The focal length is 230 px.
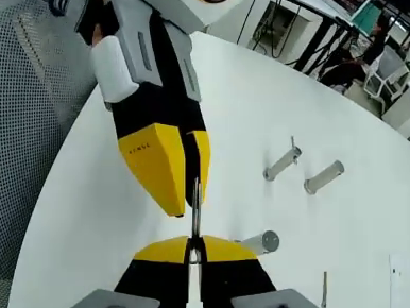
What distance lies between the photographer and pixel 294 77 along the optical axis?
48.3cm

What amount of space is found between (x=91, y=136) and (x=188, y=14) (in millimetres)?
179

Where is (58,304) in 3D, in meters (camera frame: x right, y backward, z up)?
(-0.126, -0.137, -0.141)

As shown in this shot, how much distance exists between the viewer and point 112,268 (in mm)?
176

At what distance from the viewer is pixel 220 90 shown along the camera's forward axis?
0.358 meters

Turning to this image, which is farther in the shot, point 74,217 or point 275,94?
point 275,94

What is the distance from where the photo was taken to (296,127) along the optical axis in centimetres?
37.8

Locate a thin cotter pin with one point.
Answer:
[195, 218]

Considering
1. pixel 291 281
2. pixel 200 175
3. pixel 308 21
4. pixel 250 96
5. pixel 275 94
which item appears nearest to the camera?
pixel 200 175

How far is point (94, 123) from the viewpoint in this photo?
249 millimetres

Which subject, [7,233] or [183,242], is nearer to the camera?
[183,242]

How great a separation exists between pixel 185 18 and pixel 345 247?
0.363 metres

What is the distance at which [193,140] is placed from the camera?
0.448 ft

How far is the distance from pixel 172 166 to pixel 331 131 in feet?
1.401

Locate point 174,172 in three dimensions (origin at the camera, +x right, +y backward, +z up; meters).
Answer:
(-0.014, -0.107, -0.009)

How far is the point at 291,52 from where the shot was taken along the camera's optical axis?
72.13 inches

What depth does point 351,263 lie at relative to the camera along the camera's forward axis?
26.4cm

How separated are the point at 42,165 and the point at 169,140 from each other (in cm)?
21.6
